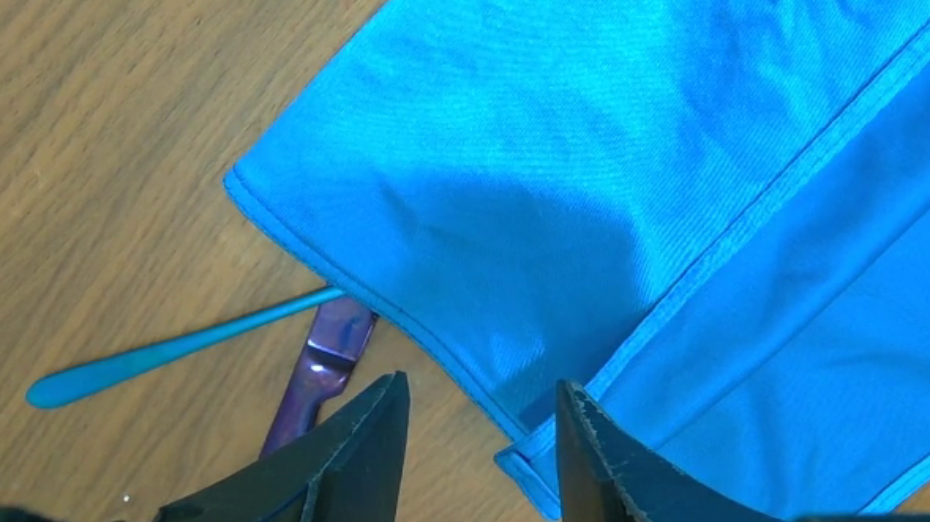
Tell me: which way should the gripper move sideways to avoid the purple plastic utensil located at (x=343, y=324), left or right?
(a) right
(b) left
(a)
In the frame, is the purple plastic utensil located at (x=343, y=324) to the right or to the left of the napkin located at (x=667, y=158)?
(a) left
(b) right
(a)
Assess: does a 3.4 cm forward motion of the gripper take the fingertips past the napkin located at (x=667, y=158)?
(a) Yes
(b) No
(b)
With respect to the purple plastic utensil located at (x=343, y=324), does the napkin located at (x=667, y=158) appear down or up in the frame?
(a) down
(b) up
(b)
Moving 9 cm along the pointing direction, do the gripper's fingertips undershoot the purple plastic utensil located at (x=343, y=324)?
(a) Yes
(b) No
(b)
